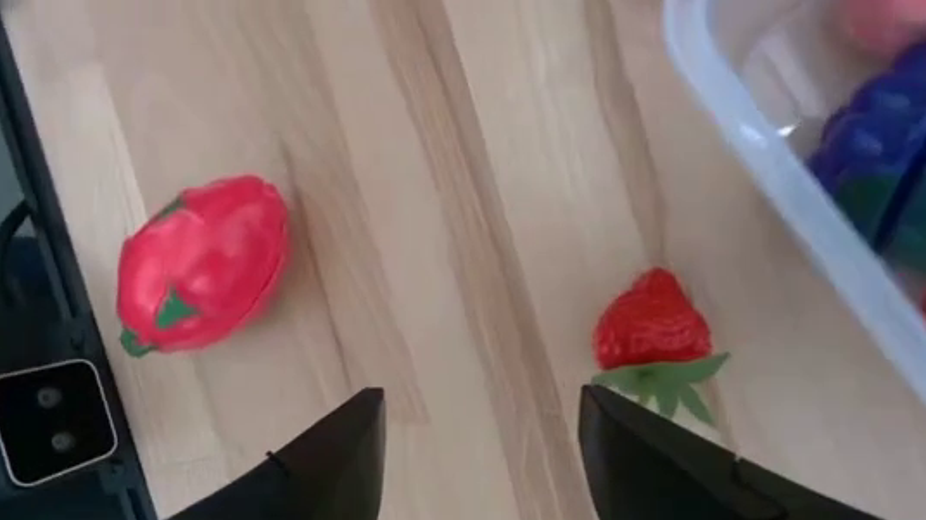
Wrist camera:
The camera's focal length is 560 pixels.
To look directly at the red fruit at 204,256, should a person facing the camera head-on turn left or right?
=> Right
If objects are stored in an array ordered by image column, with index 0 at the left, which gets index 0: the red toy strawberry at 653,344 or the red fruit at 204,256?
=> The red fruit
